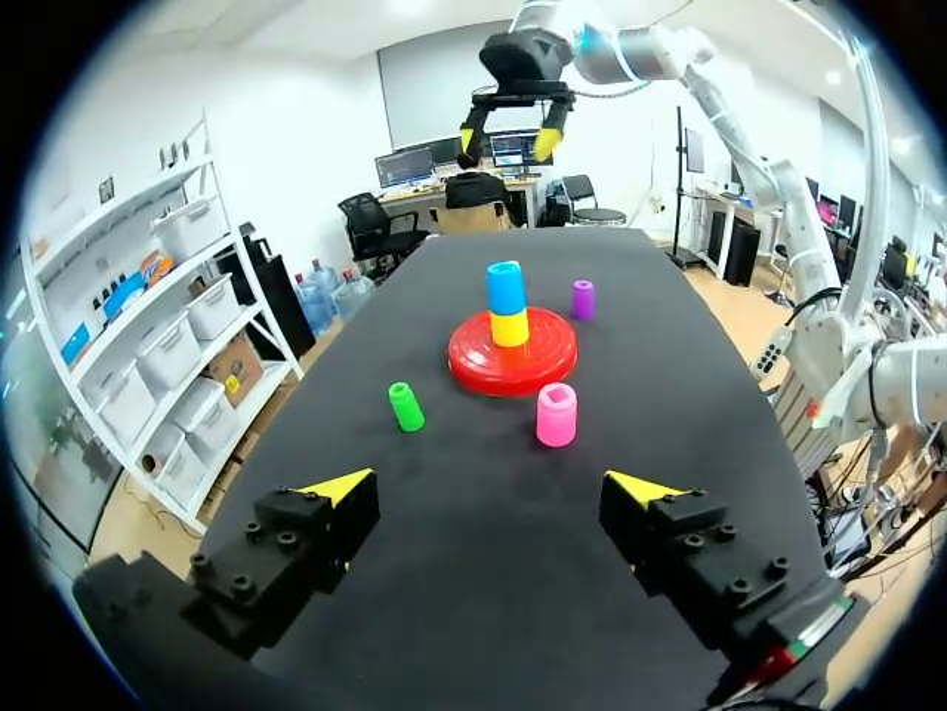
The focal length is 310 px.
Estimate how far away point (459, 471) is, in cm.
29.1
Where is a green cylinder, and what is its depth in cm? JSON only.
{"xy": [403, 399], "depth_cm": 31.7}
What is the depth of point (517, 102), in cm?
28.8
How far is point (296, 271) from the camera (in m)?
2.067
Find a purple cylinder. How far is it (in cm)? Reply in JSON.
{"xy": [583, 289], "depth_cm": 43.9}
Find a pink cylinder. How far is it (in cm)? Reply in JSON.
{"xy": [557, 403], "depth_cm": 27.3}
